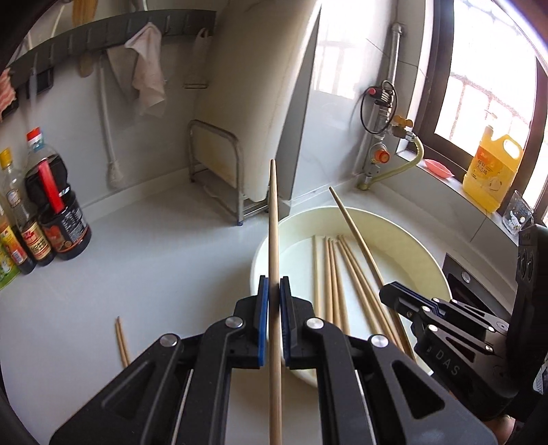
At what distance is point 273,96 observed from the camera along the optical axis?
0.821ft

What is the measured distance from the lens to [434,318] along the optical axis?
0.103 m

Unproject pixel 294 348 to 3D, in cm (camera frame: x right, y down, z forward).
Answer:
(0.8, 4.3, 6.7)

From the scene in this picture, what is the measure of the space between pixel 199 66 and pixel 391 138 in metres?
0.503

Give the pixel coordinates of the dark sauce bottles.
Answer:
[57, 219]

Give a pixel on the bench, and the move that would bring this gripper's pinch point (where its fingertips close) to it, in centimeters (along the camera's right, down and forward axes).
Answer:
[154,259], offset (-20.1, 1.7, 18.3)

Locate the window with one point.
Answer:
(493, 79)

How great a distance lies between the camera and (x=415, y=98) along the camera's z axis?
394mm

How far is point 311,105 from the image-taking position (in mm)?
294

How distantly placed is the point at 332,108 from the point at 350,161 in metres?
0.196

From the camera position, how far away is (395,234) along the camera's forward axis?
32.4cm

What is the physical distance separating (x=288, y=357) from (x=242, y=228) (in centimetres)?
33.9

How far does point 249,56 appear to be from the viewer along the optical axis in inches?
10.00

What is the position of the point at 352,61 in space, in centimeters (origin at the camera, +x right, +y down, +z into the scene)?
(15.3, -32.1, 28.5)

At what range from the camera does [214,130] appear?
331 mm

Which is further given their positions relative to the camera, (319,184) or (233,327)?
(319,184)

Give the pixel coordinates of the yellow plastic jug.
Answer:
(493, 170)

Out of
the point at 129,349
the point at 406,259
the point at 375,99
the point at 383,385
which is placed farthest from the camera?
the point at 375,99

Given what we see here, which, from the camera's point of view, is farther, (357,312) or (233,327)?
(357,312)

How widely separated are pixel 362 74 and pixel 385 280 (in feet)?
1.352

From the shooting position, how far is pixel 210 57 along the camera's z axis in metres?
0.318
